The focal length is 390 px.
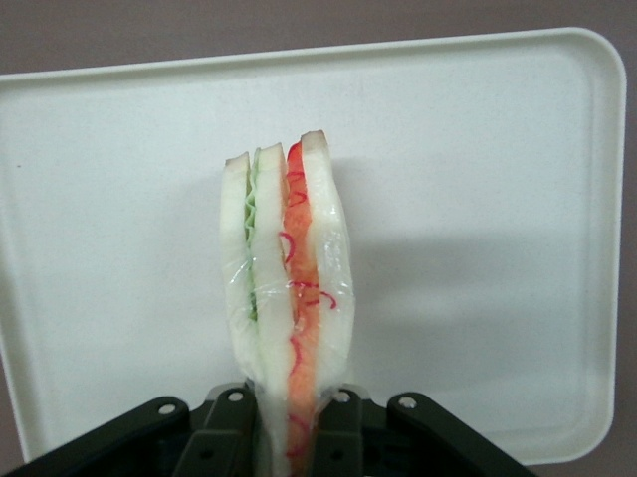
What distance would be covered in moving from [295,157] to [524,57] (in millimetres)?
161

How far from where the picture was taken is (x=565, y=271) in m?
0.242

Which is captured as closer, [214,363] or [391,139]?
[391,139]

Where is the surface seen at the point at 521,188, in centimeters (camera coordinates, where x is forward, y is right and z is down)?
(23.4, 12.2, -3.4)

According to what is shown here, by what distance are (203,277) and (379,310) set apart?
113 mm

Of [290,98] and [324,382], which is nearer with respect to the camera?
[324,382]

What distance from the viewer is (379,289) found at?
24.4 cm

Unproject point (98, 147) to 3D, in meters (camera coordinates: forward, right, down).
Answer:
(0.228, -0.133, -0.057)

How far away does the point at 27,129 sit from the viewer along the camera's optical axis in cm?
22.6

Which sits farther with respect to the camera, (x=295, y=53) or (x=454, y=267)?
(x=454, y=267)

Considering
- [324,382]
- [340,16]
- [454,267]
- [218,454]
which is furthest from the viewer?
[454,267]

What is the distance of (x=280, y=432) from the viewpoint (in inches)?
4.47

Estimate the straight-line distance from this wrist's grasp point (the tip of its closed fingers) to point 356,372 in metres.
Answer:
0.101

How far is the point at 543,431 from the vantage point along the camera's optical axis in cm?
26.0

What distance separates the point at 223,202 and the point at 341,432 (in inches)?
3.95

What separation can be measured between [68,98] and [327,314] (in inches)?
8.14

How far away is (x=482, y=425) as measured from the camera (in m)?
0.259

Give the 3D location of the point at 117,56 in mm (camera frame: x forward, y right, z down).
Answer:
(223, -118, -109)

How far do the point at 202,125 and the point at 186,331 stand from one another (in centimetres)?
12.9

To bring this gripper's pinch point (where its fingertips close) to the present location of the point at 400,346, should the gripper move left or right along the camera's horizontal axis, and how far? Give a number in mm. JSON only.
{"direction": "right", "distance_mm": 64}

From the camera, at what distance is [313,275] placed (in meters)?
0.138

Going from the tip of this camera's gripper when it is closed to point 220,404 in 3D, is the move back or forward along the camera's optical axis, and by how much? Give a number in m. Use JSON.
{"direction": "back", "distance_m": 0.049}

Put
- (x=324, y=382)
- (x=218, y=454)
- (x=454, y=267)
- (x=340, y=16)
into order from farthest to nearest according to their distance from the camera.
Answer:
1. (x=454, y=267)
2. (x=340, y=16)
3. (x=324, y=382)
4. (x=218, y=454)

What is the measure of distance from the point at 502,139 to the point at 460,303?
0.104 m

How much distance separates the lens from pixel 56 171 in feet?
0.755

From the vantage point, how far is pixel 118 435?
0.324ft

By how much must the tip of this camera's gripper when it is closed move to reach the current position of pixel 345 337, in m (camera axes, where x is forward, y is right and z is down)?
(-0.032, 0.021, -0.020)
